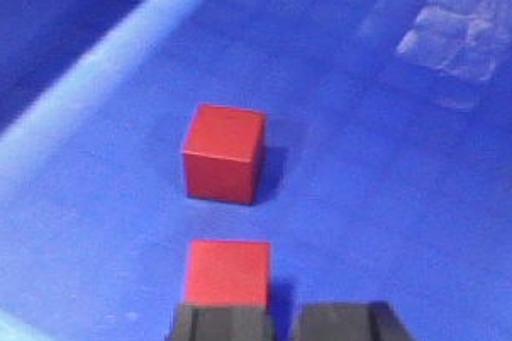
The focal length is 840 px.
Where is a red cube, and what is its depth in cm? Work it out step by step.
Pixel: (224, 143)
Edge pixels: (216, 198), (228, 108)
Span in the image = √((228 − 216)² + (198 − 108)²) = 91 px
True span ≈ 4.7 cm
Depth = focal length × true span ÷ span in the image = 840 × 4.7 ÷ 91 = 43.4 cm
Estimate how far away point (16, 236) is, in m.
0.41
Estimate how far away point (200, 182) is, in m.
0.42
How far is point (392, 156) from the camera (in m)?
0.46
